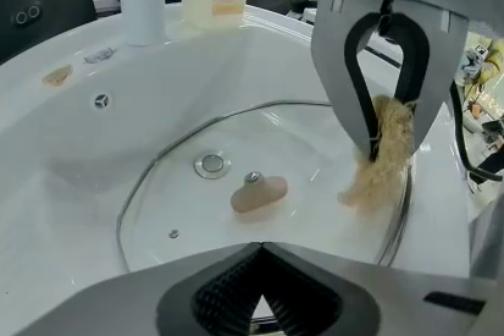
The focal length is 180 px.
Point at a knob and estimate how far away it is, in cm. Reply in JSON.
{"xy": [260, 197], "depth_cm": 23.1}
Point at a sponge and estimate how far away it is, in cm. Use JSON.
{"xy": [381, 166], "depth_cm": 9.4}
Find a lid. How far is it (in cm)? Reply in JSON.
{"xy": [186, 209], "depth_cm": 24.0}
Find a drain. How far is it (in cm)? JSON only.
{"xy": [210, 164], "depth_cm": 29.7}
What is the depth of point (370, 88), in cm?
26.1
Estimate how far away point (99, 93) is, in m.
0.164
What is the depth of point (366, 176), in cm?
10.2
